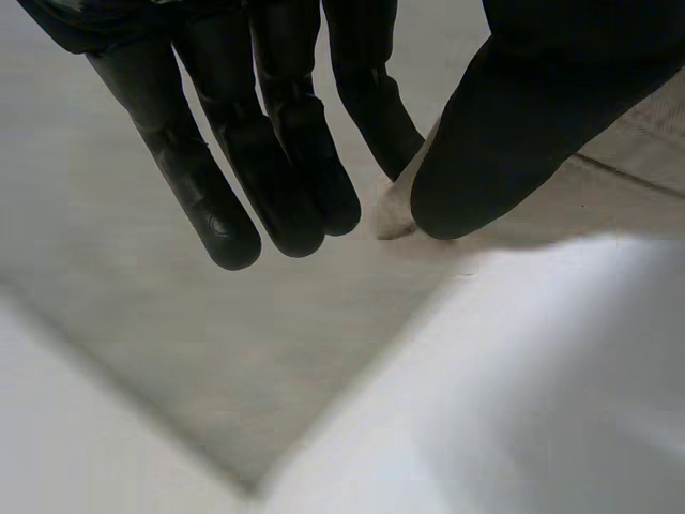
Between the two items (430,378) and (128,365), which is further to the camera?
(128,365)

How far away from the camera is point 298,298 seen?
1.791 feet

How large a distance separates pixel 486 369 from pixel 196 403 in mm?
388

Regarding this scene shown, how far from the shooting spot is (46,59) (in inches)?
18.57

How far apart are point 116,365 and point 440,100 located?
0.53 m

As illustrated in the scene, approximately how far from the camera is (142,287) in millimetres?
515

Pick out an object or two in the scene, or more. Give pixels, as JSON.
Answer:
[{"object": "shorts", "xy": [394, 211]}]

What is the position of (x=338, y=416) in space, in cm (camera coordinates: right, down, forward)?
(-0.5, 15.4, 41.4)

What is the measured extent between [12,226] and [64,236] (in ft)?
0.19

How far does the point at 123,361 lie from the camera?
52.0 cm

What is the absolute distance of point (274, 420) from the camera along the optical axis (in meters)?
0.55

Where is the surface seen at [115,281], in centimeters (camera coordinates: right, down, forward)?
(-27.8, 2.5, 50.9)

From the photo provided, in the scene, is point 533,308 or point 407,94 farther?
point 407,94

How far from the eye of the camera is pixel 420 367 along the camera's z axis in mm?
366

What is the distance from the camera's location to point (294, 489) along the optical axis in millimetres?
373

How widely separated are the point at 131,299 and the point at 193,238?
107 millimetres

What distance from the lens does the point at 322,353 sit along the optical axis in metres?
0.56
